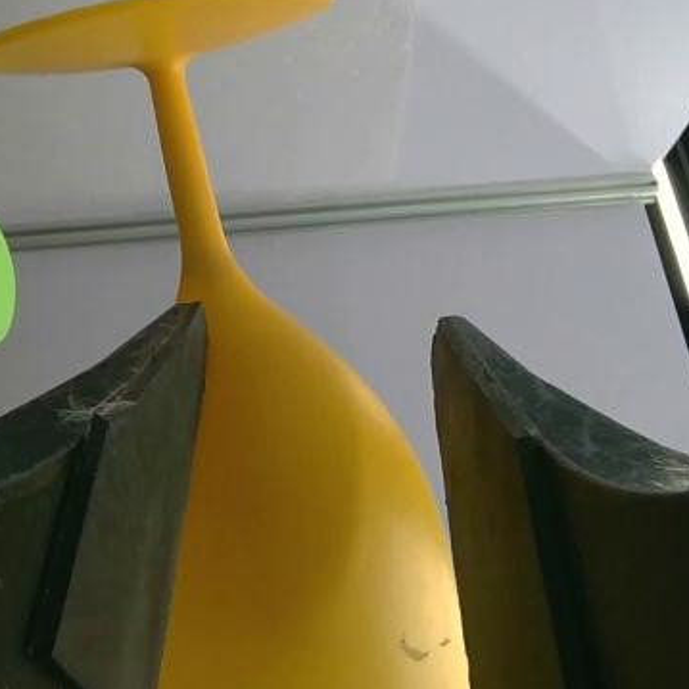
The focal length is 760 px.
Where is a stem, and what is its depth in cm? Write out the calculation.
Location: (202, 237)
Edges: (168, 64), (207, 271)
Size in the image = sqrt((207 - 168)**2 + (271 - 64)**2) = 211 px
Physical size ~ 4.4 cm
Depth = focal length * physical size / size in the image = 760 * 4.4 / 211 = 15.8 cm
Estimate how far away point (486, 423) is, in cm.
9.9
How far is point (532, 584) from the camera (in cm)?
7.8
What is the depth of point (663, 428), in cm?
88.8
